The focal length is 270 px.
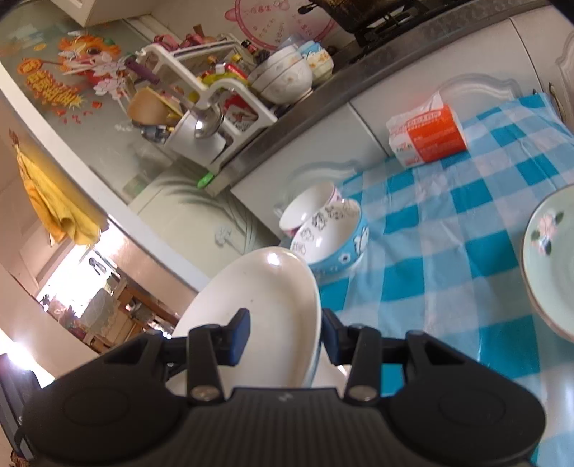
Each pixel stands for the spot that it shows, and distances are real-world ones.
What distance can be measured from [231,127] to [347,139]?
26.0 cm

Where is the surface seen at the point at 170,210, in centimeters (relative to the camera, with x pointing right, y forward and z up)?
(-30.6, 66.3, 11.0)

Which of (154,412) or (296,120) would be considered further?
(296,120)

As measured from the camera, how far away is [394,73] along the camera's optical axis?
37.9 cm

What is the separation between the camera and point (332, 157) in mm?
549

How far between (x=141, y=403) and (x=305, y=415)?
3.7 cm

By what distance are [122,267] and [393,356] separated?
31.07 inches

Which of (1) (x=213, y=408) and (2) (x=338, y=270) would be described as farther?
(2) (x=338, y=270)

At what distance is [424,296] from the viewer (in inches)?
9.82

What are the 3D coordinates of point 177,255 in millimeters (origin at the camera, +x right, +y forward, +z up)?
(-255, 597, -11)

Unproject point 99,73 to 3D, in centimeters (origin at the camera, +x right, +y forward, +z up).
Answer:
(-58.7, 54.7, 56.2)

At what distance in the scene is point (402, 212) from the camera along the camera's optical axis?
367mm

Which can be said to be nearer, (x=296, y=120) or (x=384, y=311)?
(x=384, y=311)

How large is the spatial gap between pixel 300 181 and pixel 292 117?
0.552ft

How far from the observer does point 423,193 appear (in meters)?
0.357

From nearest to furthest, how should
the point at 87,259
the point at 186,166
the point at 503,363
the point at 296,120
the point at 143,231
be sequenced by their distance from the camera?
the point at 503,363
the point at 296,120
the point at 143,231
the point at 186,166
the point at 87,259

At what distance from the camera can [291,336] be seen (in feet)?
0.486

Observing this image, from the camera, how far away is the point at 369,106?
1.448ft

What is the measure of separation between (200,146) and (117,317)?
2.141 metres

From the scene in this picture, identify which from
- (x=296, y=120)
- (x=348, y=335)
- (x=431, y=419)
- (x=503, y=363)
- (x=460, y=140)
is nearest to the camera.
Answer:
(x=431, y=419)

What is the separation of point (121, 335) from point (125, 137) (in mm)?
2058

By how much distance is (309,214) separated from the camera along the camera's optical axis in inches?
20.02

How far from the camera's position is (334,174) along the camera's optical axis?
22.68 inches
